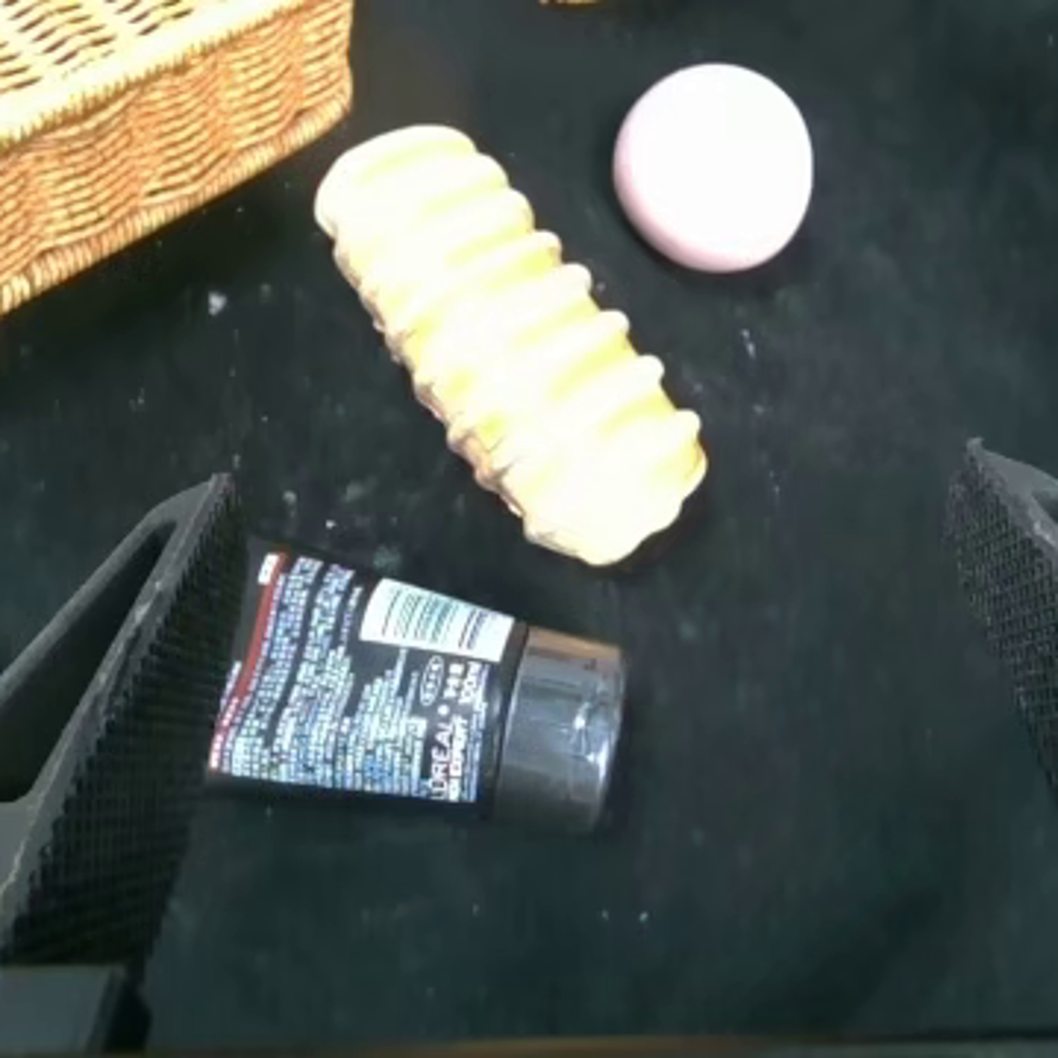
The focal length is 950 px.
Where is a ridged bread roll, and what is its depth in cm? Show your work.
Location: (574, 439)
Opposite edges: (353, 147), (654, 531)
Apparent size = √((654 − 353)² + (531 − 147)²) = 488 px
Actual size ≈ 14.4 cm
Distance from the camera = focal length × actual size / apparent size = 950 × 14.4 / 488 = 28.0 cm
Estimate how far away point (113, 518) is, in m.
0.259
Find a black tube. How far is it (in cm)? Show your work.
Location: (404, 695)
Opposite edges: (404, 797), (443, 595)
Apparent size = √((443 − 404)² + (797 − 595)²) = 206 px
Actual size ≈ 5.0 cm
Distance from the camera = focal length × actual size / apparent size = 950 × 5.0 / 206 = 23.1 cm
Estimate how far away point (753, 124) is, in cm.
31.1
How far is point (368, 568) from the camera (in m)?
0.272
